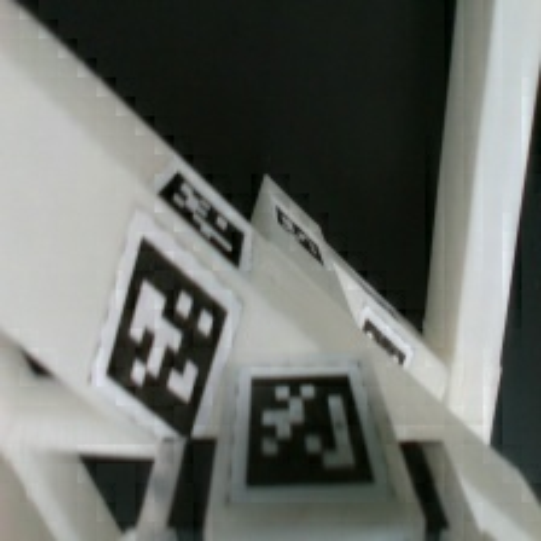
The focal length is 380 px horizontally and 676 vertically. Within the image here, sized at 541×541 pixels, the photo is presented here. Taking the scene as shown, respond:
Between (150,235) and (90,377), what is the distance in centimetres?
2.3

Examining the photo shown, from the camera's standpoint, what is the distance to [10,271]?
80mm

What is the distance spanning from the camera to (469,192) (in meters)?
0.151

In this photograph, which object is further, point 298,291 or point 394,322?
point 394,322

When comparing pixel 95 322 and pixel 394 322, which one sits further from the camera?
pixel 394 322

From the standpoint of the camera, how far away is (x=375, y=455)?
63mm

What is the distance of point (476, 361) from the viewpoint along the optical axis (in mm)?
157

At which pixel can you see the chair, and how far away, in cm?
(266, 242), 10.6 cm

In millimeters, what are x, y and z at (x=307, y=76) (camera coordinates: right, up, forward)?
(15, 49, 174)

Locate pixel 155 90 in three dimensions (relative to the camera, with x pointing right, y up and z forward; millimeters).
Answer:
(-53, 44, 172)

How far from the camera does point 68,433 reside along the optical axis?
0.309ft

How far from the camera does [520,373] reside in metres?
0.193

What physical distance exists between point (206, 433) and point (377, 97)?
0.419 feet

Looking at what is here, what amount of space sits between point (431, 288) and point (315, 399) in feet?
0.417

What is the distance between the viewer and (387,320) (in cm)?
16.0

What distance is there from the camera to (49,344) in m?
0.083

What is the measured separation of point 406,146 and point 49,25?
0.531 ft

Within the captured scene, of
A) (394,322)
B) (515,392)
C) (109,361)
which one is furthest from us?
(515,392)
